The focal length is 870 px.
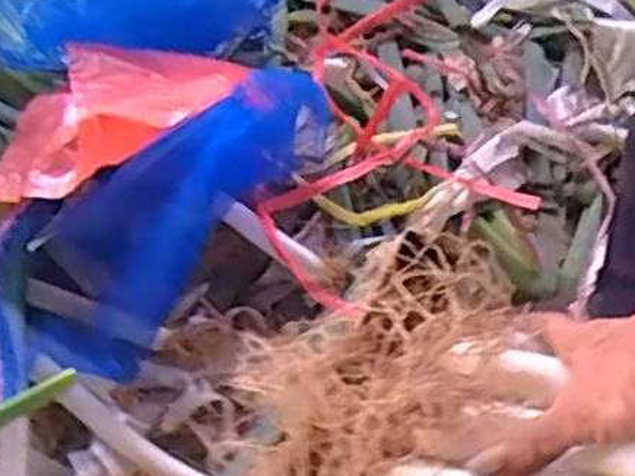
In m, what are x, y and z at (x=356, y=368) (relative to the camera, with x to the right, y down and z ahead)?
(0.020, 0.067, 0.443)

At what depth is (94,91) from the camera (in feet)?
2.923

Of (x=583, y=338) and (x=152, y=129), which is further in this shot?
(x=152, y=129)

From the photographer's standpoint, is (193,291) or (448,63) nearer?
(193,291)

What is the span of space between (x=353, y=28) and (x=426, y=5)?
0.312 feet

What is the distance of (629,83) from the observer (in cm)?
99.2

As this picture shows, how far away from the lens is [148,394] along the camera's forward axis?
803mm

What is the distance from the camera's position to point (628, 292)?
0.736 m

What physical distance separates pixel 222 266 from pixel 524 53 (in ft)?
1.469

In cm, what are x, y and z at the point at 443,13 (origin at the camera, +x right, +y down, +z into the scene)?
(15.6, -27.8, 106.8)

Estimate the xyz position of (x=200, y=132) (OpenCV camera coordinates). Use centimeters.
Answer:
(-10.5, -9.6, 78.9)

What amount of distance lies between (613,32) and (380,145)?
0.327 metres

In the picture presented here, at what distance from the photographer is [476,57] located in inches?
40.32

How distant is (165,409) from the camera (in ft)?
2.647

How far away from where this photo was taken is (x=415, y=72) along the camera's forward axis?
1005mm

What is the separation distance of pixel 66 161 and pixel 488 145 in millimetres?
428

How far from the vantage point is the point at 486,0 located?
1085 millimetres

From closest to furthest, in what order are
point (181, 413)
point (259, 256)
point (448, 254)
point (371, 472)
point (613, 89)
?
point (371, 472) < point (448, 254) < point (181, 413) < point (259, 256) < point (613, 89)

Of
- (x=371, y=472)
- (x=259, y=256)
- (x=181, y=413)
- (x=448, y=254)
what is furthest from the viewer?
(x=259, y=256)

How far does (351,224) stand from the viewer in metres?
0.887

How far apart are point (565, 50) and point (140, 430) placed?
644 mm

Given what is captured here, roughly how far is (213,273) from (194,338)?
0.227 feet

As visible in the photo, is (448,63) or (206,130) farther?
(448,63)
